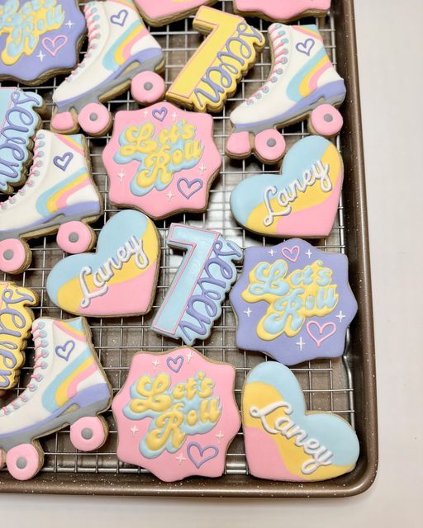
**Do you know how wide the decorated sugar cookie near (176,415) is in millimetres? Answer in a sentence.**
It measures about 88 mm.

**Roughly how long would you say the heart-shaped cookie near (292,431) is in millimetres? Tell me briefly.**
Roughly 85 mm at its longest.

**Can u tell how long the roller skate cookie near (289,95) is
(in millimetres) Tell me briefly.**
Roughly 100 mm at its longest.

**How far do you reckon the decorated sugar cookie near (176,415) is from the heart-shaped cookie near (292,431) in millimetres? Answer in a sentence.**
That's roughly 76 mm.

